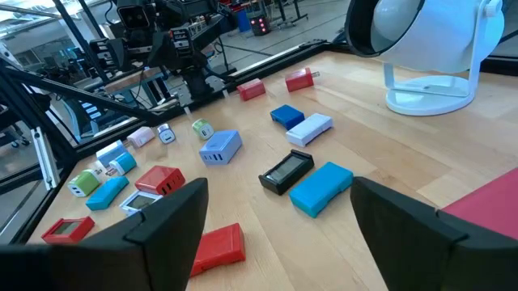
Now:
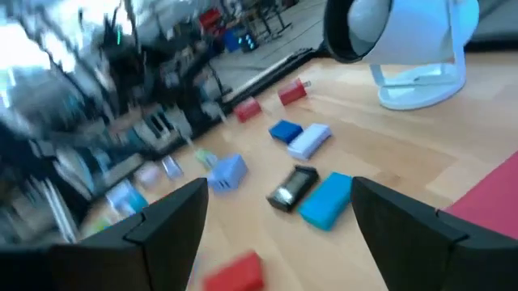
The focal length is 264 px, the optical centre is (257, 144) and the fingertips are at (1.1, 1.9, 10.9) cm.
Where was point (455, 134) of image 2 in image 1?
[454, 146]
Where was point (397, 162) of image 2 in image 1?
[394, 163]
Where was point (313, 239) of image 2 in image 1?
[299, 223]
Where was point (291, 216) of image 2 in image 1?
[281, 197]
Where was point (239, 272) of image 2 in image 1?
[219, 242]
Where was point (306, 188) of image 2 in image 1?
[301, 174]
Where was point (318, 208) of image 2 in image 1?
[309, 194]
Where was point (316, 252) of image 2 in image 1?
[300, 235]
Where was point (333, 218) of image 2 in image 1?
[322, 206]
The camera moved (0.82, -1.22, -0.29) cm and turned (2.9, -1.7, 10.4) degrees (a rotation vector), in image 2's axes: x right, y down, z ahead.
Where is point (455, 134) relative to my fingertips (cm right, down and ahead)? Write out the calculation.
In image 1: (454, 146)
Lens distortion: small
With the camera's turn undone = (454, 146) rotated by (-2.9, 1.7, -10.4) degrees = (464, 122)
Disparity in y = 122 - 134 = -12 px
Pixels from centre = 122 - 144 = -22 px
Depth = (focal length · move down - pixels from centre · move ahead) / disparity = (264 · (-1.22) - (-22) · (-0.29)) / (-12) = (-322.08 - 6.38) / (-12) = -328.46 / (-12) = 27.4 cm
Right of the camera ≈ 20.8 cm
Down from the camera ≈ -1.0 cm
From the fingertips = (right, down, depth) - fingertips = (20.8, -1.0, 27.4) - (1.1, 1.9, 10.9) = (19.7, -2.9, 16.5) cm
Between the fingers? no
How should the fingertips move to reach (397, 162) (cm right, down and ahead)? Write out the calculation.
In image 1: (394, 163)
Lens distortion: small
With the camera's turn undone = (394, 163) rotated by (-2.9, 1.7, -10.4) degrees = (407, 151)
Disparity in y = 151 - 162 = -11 px
Pixels from centre = 151 - 144 = 7 px
Depth = (focal length · move down - pixels from centre · move ahead) / disparity = (264 · (-1.22) - 7 · (-0.29)) / (-11) = (-322.08 - (-2.03)) / (-11) = -320.05 / (-11) = 29.1 cm
Right of the camera ≈ 15.6 cm
Down from the camera ≈ 2.1 cm
From the fingertips = (right, down, depth) - fingertips = (15.6, 2.1, 29.1) - (1.1, 1.9, 10.9) = (14.5, 0.2, 18.2) cm
Between the fingers? no
